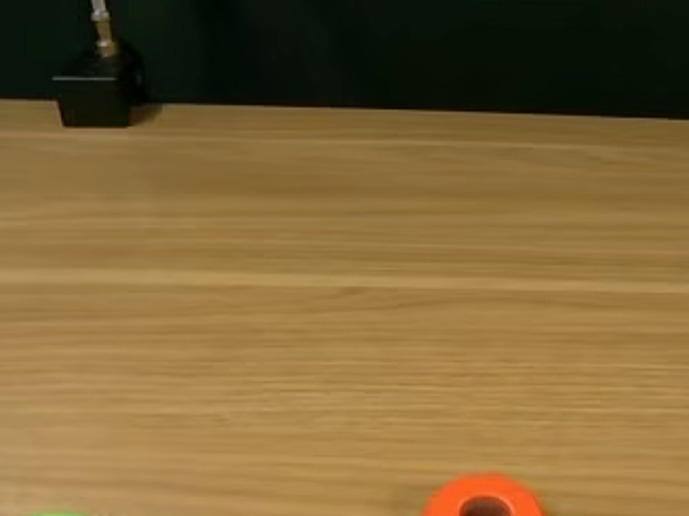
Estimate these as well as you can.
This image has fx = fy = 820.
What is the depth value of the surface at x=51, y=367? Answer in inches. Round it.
15 in.
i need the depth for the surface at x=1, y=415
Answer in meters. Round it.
Roughly 0.34 m.
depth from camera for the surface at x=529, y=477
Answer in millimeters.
299 mm.
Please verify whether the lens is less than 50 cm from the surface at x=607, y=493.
Yes.
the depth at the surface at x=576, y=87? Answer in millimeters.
I'd estimate 695 mm.
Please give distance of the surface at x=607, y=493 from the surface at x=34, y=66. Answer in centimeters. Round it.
Around 65 cm.
